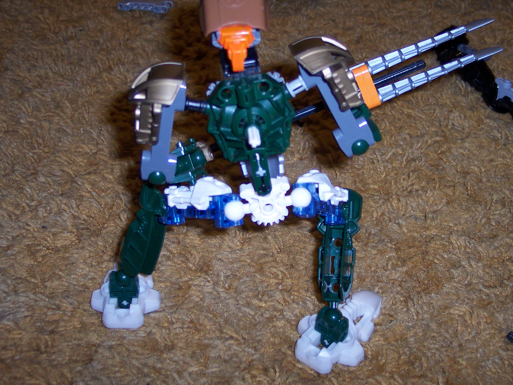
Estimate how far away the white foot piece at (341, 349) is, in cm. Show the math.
Opposite edges: (295, 354), (379, 313)
Real size ≈ 5.1 cm
Size in pixels = √((379 − 295)² + (354 − 313)²) = 93 px
Focal length ≈ 730 px
Distance = focal length × real size / size in pixels = 730 × 5.1 / 93 = 40.0 cm
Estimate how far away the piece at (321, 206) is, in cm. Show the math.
Opposite edges: (293, 207), (345, 222)
Real size ≈ 2.8 cm
Size in pixels = √((345 − 293)² + (222 − 207)²) = 54 px
Distance = focal length × real size / size in pixels = 730 × 2.8 / 54 = 37.9 cm
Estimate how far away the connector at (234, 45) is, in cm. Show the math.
Opposite edges: (236, 24), (236, 72)
Real size ≈ 2.1 cm
Size in pixels = 72 − 24 = 48 px
Distance = focal length × real size / size in pixels = 730 × 2.1 / 48 = 31.9 cm
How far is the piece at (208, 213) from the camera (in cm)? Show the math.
Opposite edges: (166, 208), (240, 198)
Real size ≈ 3.8 cm
Size in pixels = √((240 − 166)² + (208 − 198)²) = 75 px
Distance = focal length × real size / size in pixels = 730 × 3.8 / 75 = 37.0 cm
